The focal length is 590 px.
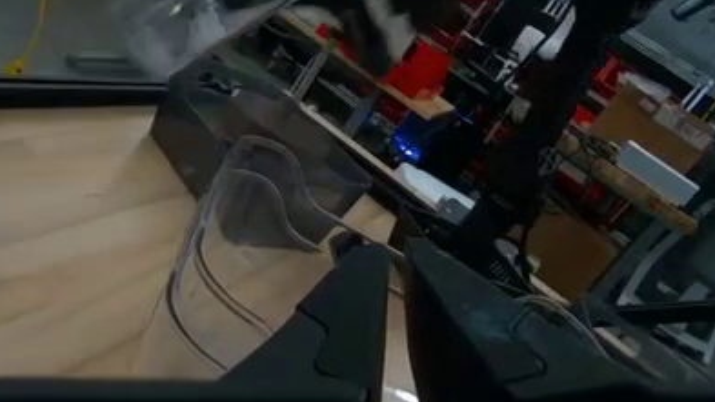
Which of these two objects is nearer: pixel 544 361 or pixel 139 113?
pixel 544 361

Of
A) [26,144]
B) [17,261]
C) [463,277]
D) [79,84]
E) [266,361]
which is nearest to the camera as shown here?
[266,361]

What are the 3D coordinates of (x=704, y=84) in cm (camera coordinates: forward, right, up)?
(444.5, 264.4, 88.8)

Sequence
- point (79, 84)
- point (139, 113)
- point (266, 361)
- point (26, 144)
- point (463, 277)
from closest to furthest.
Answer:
1. point (266, 361)
2. point (463, 277)
3. point (26, 144)
4. point (79, 84)
5. point (139, 113)

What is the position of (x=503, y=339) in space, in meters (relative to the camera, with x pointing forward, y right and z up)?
(0.069, 0.017, -0.016)

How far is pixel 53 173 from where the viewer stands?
0.419m

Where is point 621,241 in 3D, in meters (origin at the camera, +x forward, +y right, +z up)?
(2.719, 1.206, -0.181)

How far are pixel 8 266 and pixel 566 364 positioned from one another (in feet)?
1.112

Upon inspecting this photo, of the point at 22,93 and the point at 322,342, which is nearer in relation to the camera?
the point at 322,342

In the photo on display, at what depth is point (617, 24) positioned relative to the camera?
610 mm

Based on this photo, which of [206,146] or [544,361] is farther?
[206,146]

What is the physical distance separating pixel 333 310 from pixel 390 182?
77.2 cm

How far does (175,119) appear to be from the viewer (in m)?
0.555

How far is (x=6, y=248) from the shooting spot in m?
0.334

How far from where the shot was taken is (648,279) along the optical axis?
2984mm

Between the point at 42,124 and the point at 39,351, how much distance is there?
0.784 ft

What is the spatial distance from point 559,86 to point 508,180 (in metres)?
0.128

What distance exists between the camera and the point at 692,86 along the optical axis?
4.472 m

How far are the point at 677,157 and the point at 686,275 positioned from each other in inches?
30.73

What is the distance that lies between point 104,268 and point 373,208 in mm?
426

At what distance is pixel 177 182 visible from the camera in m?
0.511

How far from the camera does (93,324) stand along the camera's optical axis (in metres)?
0.327

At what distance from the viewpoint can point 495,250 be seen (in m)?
0.748
